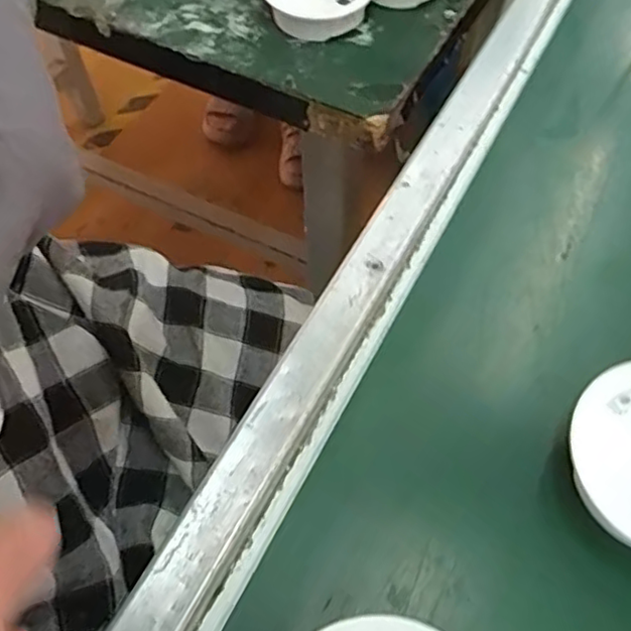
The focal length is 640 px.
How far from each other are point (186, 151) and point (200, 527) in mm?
1401

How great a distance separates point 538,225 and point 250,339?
22.1 cm

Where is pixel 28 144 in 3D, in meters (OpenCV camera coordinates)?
(-0.089, -0.053, 0.209)

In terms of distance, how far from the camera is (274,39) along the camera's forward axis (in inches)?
17.36

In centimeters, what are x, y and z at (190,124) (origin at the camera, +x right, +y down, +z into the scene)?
(-28.6, -43.7, 151.5)

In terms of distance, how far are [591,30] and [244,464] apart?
36.9 cm

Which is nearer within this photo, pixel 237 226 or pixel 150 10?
pixel 150 10

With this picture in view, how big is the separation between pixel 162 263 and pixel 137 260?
0.017 meters

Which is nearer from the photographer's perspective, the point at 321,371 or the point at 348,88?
the point at 321,371

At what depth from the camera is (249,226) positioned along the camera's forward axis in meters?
1.136

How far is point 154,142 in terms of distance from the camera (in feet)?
5.043

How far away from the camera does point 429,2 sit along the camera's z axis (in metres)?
0.458

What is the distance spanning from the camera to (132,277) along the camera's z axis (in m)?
0.429

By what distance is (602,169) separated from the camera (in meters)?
0.344

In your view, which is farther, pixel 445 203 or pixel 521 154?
pixel 521 154

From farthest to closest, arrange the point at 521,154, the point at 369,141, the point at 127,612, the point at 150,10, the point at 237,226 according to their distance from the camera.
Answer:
the point at 237,226
the point at 150,10
the point at 369,141
the point at 521,154
the point at 127,612

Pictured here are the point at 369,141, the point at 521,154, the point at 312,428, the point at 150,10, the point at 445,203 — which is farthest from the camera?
the point at 150,10

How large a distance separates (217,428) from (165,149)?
1.226m

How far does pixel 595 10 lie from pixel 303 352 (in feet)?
1.103

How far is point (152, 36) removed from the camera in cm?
44.7

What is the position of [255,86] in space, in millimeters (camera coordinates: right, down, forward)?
(-38, -147, 422)

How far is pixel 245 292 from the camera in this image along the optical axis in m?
0.478

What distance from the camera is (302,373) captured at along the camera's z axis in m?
0.254
